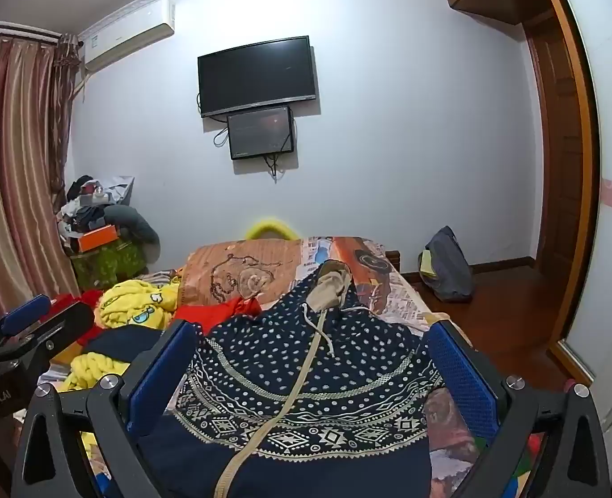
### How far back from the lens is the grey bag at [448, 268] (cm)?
The grey bag at [448, 268] sits about 141.5 cm away.

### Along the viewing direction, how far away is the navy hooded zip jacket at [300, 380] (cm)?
It's roughly 39.8 cm from the lens.

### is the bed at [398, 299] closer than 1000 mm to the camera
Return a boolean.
true

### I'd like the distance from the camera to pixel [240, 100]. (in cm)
About 130.6 cm.

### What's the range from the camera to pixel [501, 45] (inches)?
Approximately 42.8 in.

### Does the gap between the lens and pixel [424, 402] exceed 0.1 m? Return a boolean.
true

